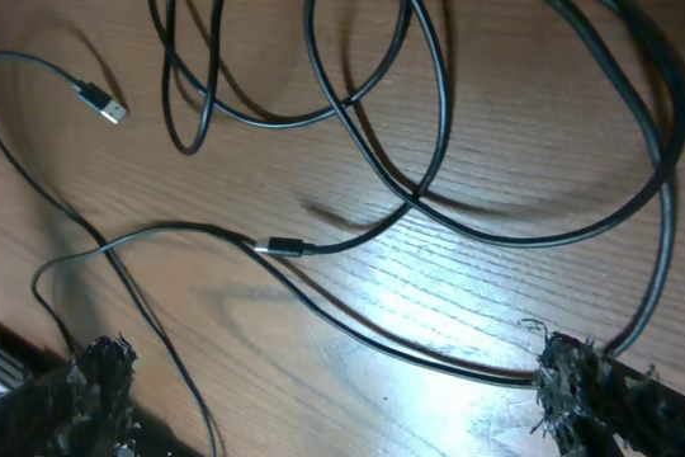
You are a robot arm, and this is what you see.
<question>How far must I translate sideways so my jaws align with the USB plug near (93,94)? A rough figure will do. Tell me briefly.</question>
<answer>Looks like 6 inches to the left.</answer>
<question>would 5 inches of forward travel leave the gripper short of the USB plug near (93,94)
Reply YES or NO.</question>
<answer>YES.</answer>
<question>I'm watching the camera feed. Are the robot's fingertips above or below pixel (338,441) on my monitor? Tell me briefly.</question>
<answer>In the photo, the robot's fingertips are above pixel (338,441).</answer>
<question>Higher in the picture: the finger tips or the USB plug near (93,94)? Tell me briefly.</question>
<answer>The USB plug near (93,94) is higher in the picture.</answer>
